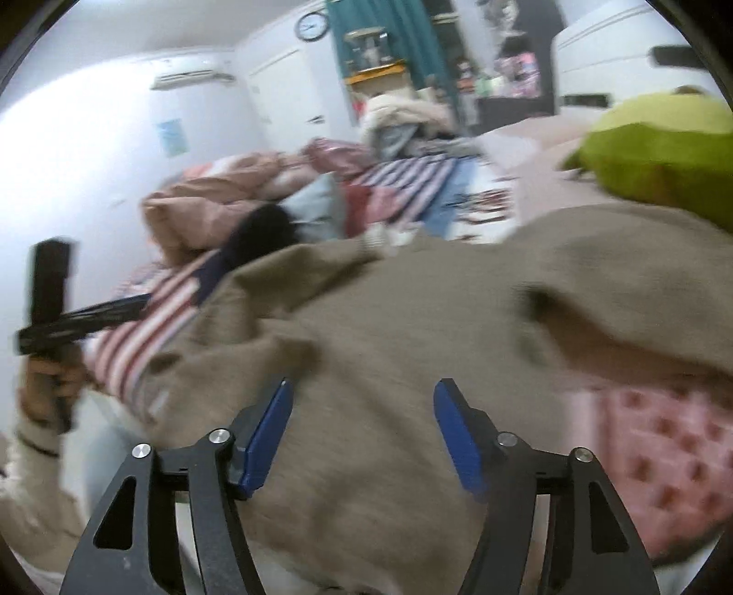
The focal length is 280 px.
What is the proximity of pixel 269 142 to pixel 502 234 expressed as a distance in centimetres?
374.7

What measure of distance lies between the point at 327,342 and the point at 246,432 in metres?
0.23

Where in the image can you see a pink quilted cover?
(651, 449)

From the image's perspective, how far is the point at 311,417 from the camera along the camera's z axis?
0.23 m

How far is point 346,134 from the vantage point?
109.65 inches

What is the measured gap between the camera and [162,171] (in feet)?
6.42

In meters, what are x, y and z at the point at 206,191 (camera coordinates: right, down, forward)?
(-0.535, -0.415, 0.811)

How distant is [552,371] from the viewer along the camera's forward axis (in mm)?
189

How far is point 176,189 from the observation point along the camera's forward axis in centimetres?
72.9

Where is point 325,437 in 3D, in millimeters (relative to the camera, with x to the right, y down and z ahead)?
(-29, 105, 216)

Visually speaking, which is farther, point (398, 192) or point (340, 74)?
point (340, 74)

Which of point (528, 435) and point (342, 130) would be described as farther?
point (342, 130)

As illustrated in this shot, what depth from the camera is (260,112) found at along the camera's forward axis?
286.2 centimetres

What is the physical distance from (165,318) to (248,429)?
0.60 m

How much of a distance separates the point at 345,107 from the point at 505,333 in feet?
10.79

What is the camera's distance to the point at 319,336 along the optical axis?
0.32 meters

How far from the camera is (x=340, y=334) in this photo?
0.32 metres

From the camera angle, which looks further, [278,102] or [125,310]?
[278,102]
